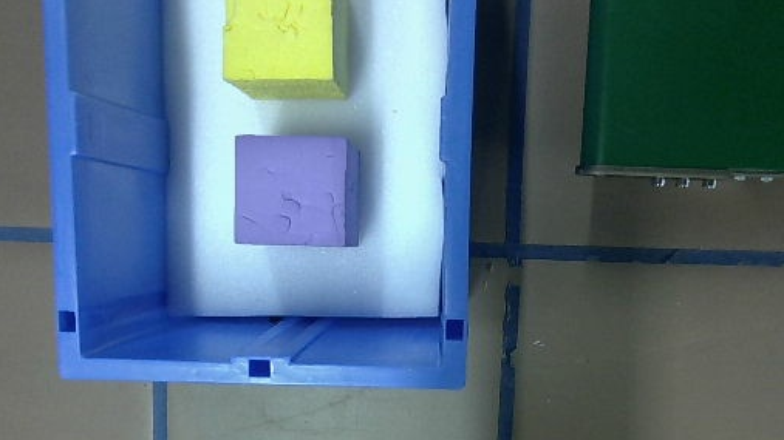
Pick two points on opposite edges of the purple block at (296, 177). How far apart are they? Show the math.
Actual size ≈ 5.8 cm
Edge pixels: (296, 244), (297, 136)
Size in pixels = √((297 − 296)² + (244 − 136)²) = 108 px
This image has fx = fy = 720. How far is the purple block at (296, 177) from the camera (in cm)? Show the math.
Depth = focal length × actual size ÷ size in pixels = 720 × 5.8 ÷ 108 = 38.7 cm
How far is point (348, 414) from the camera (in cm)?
49.8
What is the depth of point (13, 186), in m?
0.488
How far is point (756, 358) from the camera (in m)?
0.479
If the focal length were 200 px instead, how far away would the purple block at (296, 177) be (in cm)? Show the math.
Depth = focal length × actual size ÷ size in pixels = 200 × 5.8 ÷ 108 = 10.7 cm
